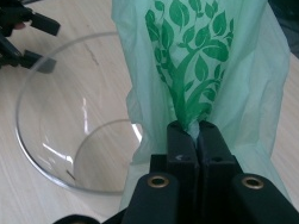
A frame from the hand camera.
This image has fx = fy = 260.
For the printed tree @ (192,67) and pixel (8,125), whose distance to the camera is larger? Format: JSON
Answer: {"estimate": "pixel (8,125)"}
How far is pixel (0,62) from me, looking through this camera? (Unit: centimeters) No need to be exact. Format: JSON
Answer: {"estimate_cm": 34}
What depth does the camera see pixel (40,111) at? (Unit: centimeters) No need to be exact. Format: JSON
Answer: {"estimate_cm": 39}
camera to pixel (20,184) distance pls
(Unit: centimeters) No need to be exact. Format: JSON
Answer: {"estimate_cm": 34}
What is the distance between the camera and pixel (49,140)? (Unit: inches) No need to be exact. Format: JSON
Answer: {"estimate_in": 15}
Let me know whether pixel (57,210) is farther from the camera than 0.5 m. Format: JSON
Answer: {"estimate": false}
